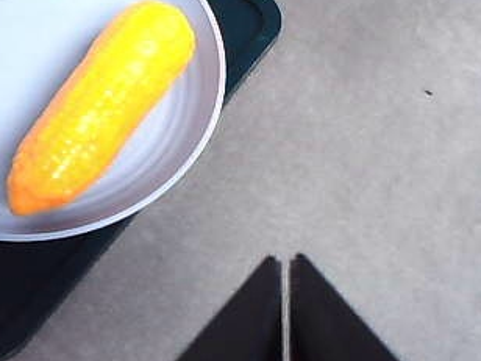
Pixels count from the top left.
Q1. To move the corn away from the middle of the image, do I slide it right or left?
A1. Left

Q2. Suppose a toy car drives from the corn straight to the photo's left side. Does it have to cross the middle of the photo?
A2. No

